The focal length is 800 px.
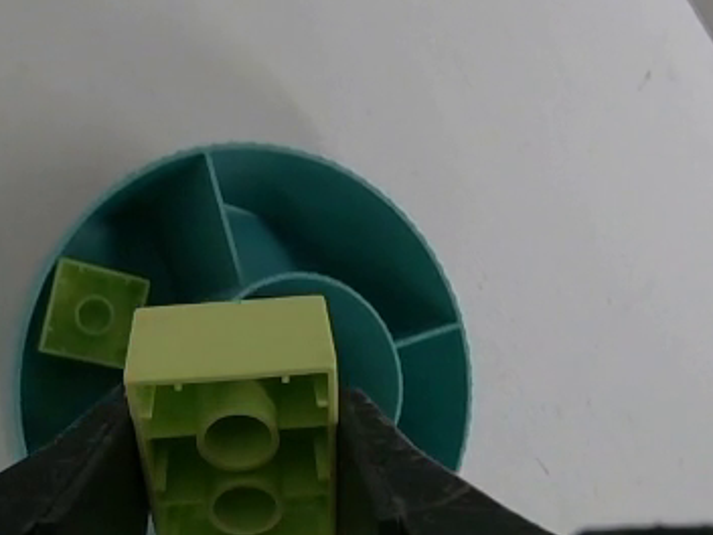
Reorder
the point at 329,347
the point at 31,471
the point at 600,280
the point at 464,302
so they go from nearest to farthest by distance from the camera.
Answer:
1. the point at 31,471
2. the point at 329,347
3. the point at 464,302
4. the point at 600,280

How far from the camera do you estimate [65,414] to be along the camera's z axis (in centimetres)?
24.4

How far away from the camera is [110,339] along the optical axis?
0.241 metres

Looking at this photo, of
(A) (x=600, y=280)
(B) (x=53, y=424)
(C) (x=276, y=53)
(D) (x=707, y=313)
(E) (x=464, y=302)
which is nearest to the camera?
(B) (x=53, y=424)

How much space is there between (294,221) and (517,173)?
158mm

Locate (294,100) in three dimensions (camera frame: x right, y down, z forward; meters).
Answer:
(-0.028, -0.075, 0.361)

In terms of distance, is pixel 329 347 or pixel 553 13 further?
pixel 553 13

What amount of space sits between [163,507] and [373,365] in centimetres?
11.3

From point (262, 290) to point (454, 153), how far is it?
0.210 meters

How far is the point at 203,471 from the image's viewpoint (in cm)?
13.3

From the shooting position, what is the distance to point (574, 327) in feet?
1.392

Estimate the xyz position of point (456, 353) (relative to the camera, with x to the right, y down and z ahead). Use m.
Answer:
(0.033, 0.029, 0.272)

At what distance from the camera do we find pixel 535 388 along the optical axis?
16.01 inches

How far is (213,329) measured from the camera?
133 millimetres

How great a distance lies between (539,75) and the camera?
0.436 m

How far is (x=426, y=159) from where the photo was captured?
0.392 m

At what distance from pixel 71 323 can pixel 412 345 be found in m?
0.114

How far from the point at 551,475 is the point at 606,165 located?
17.1 cm

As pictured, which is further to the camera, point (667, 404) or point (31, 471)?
point (667, 404)

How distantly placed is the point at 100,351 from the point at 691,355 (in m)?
0.351

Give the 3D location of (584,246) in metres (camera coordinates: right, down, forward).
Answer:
(0.119, -0.011, 0.436)

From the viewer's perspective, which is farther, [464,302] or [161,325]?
[464,302]

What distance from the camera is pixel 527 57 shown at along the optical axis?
17.07 inches
